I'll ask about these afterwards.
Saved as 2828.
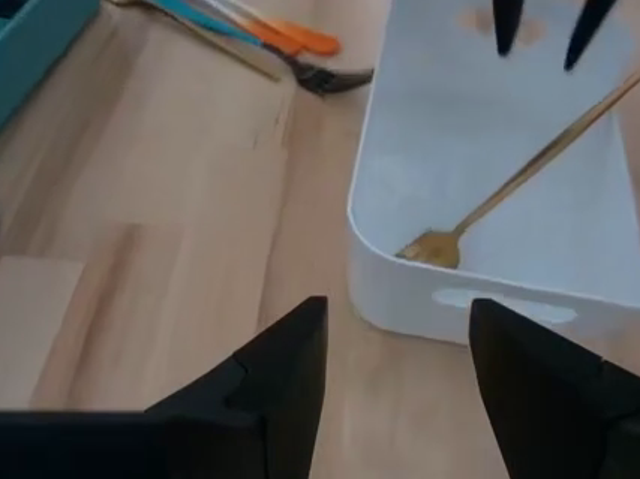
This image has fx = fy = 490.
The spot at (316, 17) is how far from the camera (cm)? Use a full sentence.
From the lens, the spot at (316, 17) is about 38.2 cm away.
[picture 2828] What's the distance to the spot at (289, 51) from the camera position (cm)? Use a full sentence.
The distance between the camera and the spot at (289, 51) comes out to 35.5 cm.
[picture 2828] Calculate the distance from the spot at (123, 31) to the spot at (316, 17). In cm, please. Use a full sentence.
As the crow flies, the spot at (123, 31) to the spot at (316, 17) is 14.2 cm.
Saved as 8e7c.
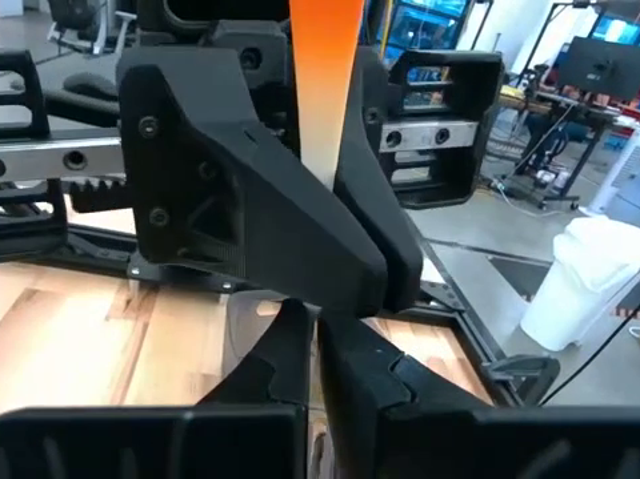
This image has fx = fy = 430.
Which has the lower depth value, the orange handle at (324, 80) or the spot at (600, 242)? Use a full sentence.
Checking the orange handle at (324, 80) against the spot at (600, 242), the one with less depth is the orange handle at (324, 80).
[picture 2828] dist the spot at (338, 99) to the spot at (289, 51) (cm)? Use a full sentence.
The distance separating the spot at (338, 99) and the spot at (289, 51) is roughly 5.6 cm.
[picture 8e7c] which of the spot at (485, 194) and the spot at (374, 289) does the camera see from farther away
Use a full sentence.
Of the spot at (485, 194) and the spot at (374, 289), the one with the larger depth is the spot at (485, 194).
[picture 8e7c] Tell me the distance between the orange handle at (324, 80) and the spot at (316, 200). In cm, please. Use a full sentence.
The orange handle at (324, 80) and the spot at (316, 200) sit about 2.4 cm from each other.
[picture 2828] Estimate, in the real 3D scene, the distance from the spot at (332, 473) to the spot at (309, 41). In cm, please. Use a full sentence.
The spot at (332, 473) and the spot at (309, 41) sit about 29.2 cm from each other.
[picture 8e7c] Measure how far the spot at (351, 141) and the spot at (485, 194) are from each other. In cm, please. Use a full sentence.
The vector from the spot at (351, 141) to the spot at (485, 194) has a length of 486.4 cm.
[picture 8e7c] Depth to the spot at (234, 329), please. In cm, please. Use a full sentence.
Looking through the camera, the spot at (234, 329) is about 46.7 cm away.
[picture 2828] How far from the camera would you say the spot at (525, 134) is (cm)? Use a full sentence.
The range from the camera to the spot at (525, 134) is 32.2 cm.
